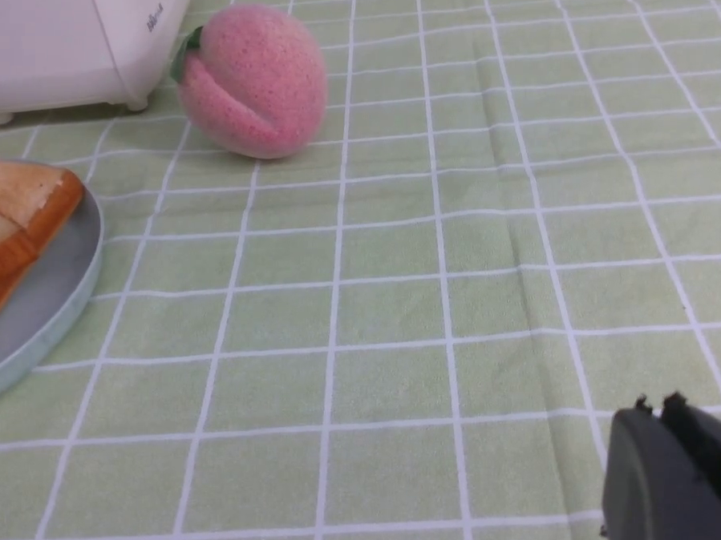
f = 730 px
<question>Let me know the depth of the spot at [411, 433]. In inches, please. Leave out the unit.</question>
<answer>10.0</answer>
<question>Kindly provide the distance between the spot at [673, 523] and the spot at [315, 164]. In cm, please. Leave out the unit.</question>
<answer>32.3</answer>
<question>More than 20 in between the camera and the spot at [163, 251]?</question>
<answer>no</answer>
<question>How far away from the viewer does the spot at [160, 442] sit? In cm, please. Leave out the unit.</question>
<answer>26.7</answer>
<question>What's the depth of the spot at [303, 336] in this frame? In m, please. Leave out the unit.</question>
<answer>0.297</answer>
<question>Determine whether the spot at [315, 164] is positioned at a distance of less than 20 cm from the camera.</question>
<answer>no</answer>
